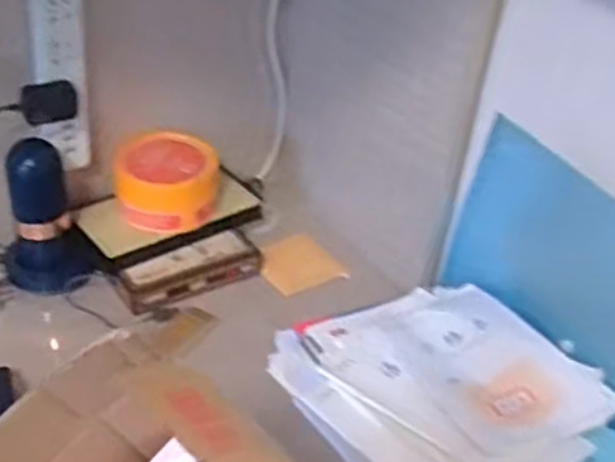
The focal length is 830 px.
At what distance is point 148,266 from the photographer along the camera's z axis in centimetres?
88.3

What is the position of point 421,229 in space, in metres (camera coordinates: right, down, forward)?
(0.114, 0.000, 0.900)

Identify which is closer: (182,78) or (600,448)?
(600,448)

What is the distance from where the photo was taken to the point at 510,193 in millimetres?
831

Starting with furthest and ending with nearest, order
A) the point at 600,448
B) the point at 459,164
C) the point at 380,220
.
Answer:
the point at 380,220, the point at 459,164, the point at 600,448

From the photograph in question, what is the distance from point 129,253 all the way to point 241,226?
0.170m

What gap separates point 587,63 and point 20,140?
51.7 cm

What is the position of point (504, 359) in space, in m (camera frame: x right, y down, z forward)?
(0.171, 0.115, 0.765)

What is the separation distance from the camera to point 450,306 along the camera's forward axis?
83.1 cm

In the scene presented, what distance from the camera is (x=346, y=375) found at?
75.7 centimetres

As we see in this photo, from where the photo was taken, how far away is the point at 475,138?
82.3cm

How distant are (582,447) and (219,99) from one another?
566 millimetres

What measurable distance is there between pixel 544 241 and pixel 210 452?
0.540 metres

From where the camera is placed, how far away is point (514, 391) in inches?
29.26

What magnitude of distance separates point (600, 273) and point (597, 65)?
0.178 meters

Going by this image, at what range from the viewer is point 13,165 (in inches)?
31.94

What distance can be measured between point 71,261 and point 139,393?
51.0 cm

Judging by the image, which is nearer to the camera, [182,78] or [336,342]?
[336,342]

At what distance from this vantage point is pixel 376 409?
0.730m

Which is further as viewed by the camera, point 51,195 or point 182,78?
point 182,78

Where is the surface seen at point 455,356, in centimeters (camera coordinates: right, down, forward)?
(12.9, 11.3, 76.5)

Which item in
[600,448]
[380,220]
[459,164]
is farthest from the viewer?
[380,220]

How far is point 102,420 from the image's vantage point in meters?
0.411
